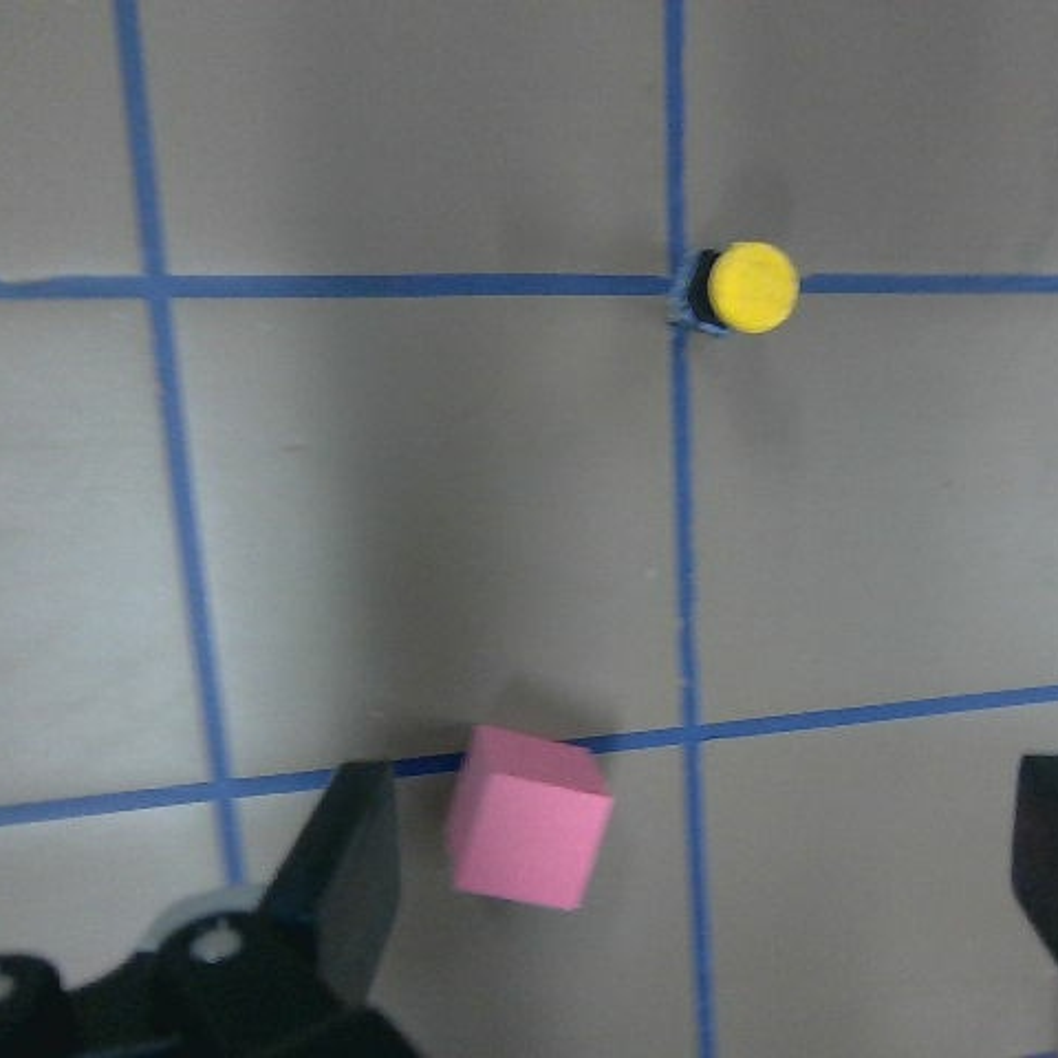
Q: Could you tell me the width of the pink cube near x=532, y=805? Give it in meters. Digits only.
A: 0.077
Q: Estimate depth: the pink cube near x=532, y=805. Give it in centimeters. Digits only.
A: 47.3
